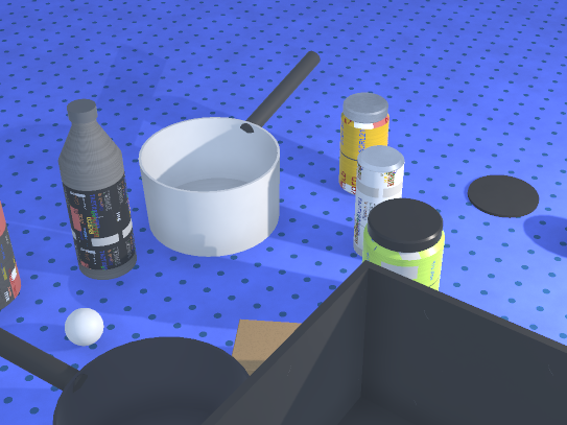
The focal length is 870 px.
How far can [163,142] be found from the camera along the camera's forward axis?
3.643ft

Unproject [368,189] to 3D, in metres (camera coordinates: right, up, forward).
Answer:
(0.095, 0.026, 0.978)

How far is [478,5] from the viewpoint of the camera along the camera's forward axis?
1641 mm

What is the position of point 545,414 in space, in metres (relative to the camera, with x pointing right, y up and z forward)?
(0.220, -0.169, 0.725)

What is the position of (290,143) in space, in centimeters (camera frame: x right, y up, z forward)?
(1.1, 9.9, 125.2)

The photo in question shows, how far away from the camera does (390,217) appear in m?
0.879

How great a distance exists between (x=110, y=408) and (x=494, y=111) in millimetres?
773

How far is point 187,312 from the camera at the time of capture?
97.1cm

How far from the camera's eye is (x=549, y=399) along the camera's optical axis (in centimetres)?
71.4

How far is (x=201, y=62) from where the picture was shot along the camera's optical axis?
57.51 inches

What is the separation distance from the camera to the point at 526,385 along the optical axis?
2.368 feet

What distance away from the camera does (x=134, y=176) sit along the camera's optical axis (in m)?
1.188

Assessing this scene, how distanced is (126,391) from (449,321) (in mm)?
311

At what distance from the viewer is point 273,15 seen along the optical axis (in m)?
1.612
